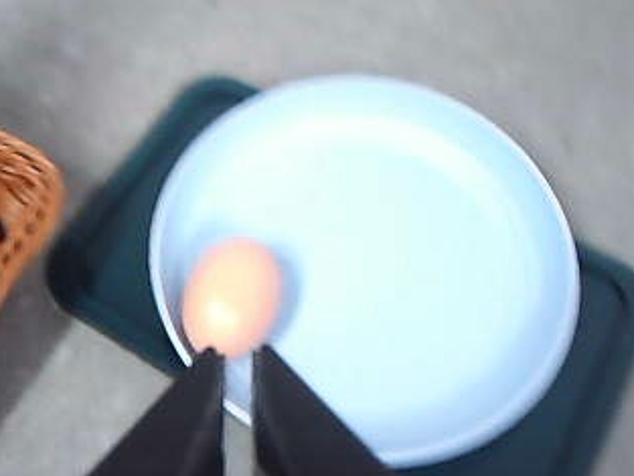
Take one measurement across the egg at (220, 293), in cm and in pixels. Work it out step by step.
Real span ≈ 4.3 cm
Opposite edges: (185, 286), (278, 306)
Span in pixels = √((278 − 185)² + (306 − 286)²) = 95 px
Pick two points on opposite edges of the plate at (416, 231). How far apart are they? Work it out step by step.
Real span ≈ 20.1 cm
Opposite edges: (181, 160), (565, 354)
Span in pixels = √((565 − 181)² + (354 − 160)²) = 430 px
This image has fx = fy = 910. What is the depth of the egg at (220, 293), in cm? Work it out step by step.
Distance from the camera = focal length × real span ÷ span in pixels = 910 × 4.3 ÷ 95 = 41.2 cm
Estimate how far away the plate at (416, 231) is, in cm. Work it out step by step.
Distance from the camera = focal length × real span ÷ span in pixels = 910 × 20.1 ÷ 430 = 42.5 cm
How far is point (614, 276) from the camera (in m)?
0.451
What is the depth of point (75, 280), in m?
0.458
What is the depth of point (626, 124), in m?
0.513
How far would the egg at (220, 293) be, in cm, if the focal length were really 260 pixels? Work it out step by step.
Distance from the camera = focal length × real span ÷ span in pixels = 260 × 4.3 ÷ 95 = 11.8 cm
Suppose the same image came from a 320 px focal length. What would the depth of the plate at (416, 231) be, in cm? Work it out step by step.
Distance from the camera = focal length × real span ÷ span in pixels = 320 × 20.1 ÷ 430 = 15.0 cm
